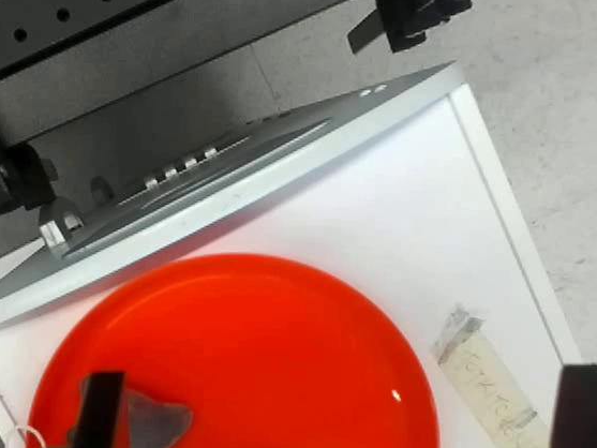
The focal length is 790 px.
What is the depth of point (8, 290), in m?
0.33
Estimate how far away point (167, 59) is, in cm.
43.9
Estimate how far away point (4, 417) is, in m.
0.36
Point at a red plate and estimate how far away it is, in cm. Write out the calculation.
Pixel: (239, 336)
Opposite edges: (62, 343), (437, 446)
Apparent size = sqrt((437 - 62)**2 + (446 - 343)**2) = 389 px
Real size ~ 17.3 cm
Depth = focal length * real size / apparent size = 790 * 17.3 / 389 = 35.1 cm
